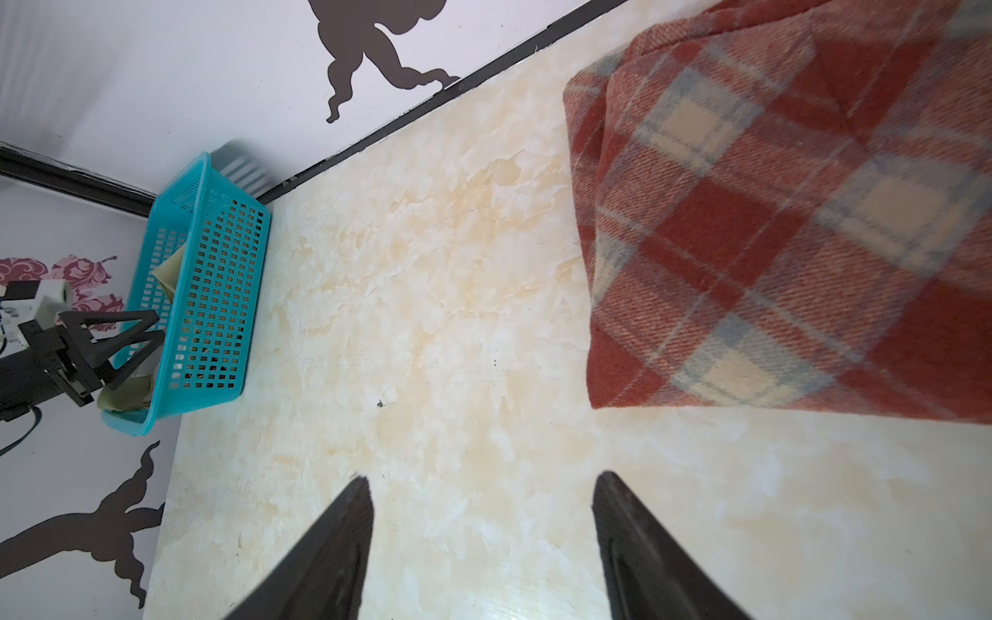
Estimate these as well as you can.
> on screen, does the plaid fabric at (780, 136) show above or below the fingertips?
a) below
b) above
b
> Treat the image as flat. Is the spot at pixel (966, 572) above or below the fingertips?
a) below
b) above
a
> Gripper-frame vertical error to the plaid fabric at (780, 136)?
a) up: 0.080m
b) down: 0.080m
a
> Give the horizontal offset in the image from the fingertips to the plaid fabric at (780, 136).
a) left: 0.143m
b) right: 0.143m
b
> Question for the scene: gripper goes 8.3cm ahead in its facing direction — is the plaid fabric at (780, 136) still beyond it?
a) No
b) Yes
b
